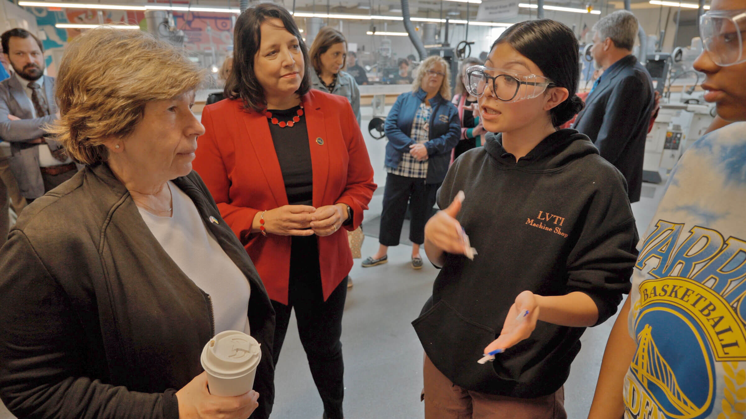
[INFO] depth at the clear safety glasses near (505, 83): 35.5 inches.
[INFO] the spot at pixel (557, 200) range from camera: 34.0 inches.
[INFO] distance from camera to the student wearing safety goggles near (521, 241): 34.9 inches.
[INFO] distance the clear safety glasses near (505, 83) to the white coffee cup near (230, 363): 26.0 inches.
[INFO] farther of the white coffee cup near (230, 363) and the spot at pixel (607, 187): The spot at pixel (607, 187).
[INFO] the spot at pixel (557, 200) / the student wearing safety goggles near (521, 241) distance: 3.7 inches.
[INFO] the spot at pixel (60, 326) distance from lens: 28.7 inches.
